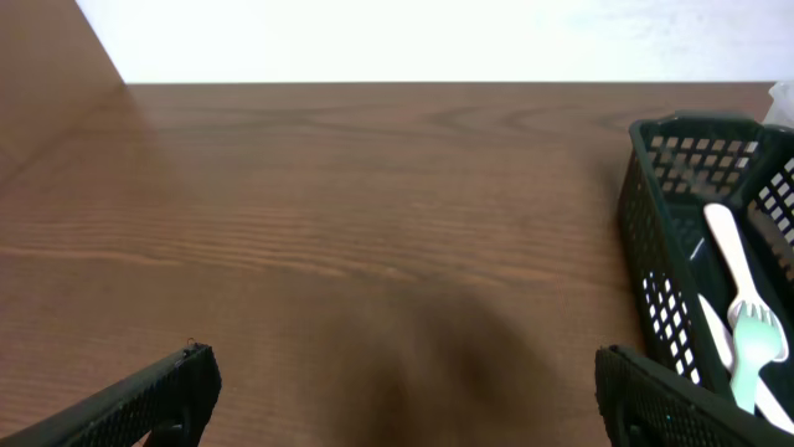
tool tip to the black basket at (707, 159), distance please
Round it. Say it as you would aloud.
thirty-eight centimetres

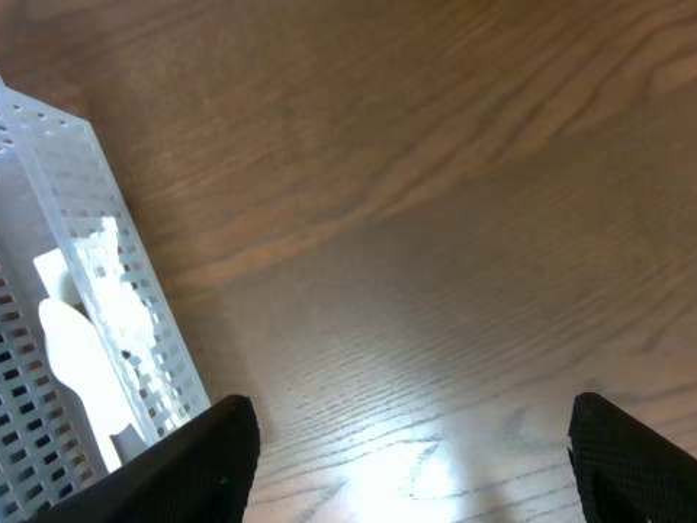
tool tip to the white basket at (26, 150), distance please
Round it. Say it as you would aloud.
thirty centimetres

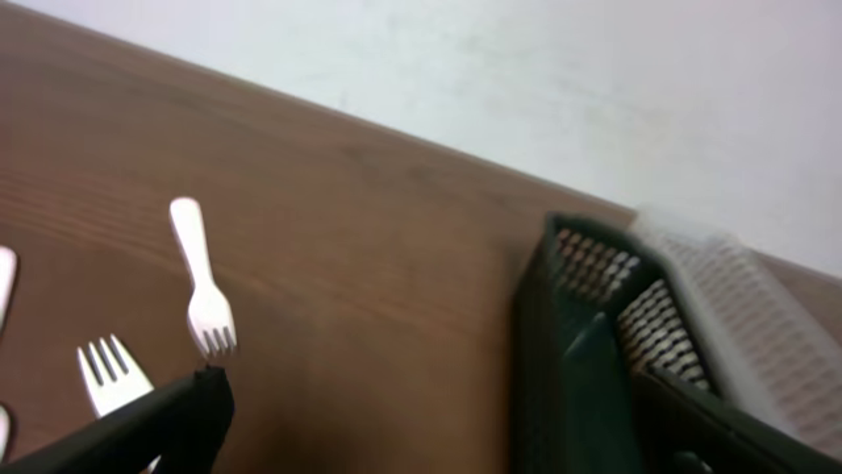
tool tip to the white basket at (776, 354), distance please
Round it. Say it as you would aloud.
forty-one centimetres

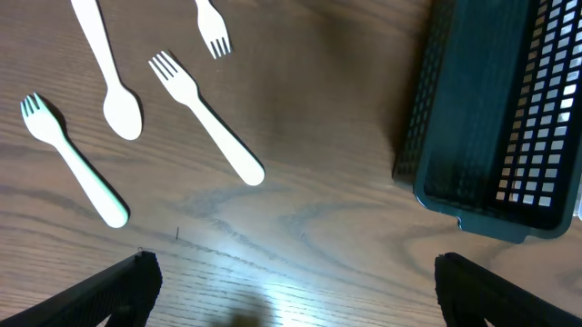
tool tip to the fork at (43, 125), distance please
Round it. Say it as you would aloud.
thirty-two centimetres

